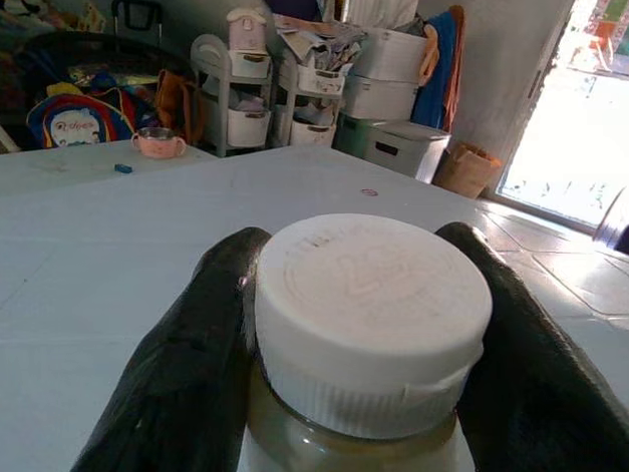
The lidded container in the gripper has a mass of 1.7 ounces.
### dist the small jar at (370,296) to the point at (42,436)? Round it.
A straight line from the small jar at (370,296) to the point at (42,436) would be 20 cm long.

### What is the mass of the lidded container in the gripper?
1.7 ounces

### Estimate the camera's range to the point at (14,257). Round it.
From the lens, the point at (14,257) is about 30 cm away.

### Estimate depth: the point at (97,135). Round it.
The photo places the point at (97,135) at a depth of 132 cm.

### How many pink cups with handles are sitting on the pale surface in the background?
There is one.

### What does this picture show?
A gripper with two black fingers holds a container with a white lid above a pale surface, with a cluttered room of storage boxes, bags and a bright doorway behind it.

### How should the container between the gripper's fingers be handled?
Keep it upright and grip it firmly but gently, so that it doesn't slip or spill.

